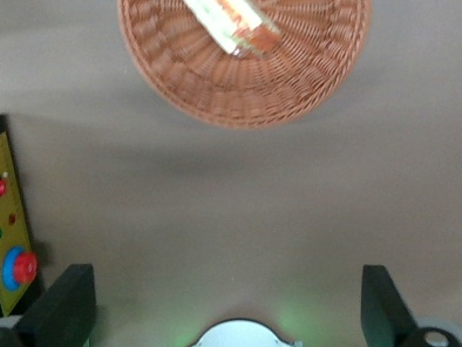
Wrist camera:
Q1. In this wrist-cam shot, is the sandwich on the left or the right side of the fingers?
Options: left | right
A1. left

Q2. Quick check: fingertips to the reddish-brown wicker basket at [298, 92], along the approach axis, how far?
Options: 221 millimetres | 427 millimetres
A2. 427 millimetres

Q3. According to the camera on the gripper, do we move up or down to point at the reddish-brown wicker basket?
Options: up | down
A3. up

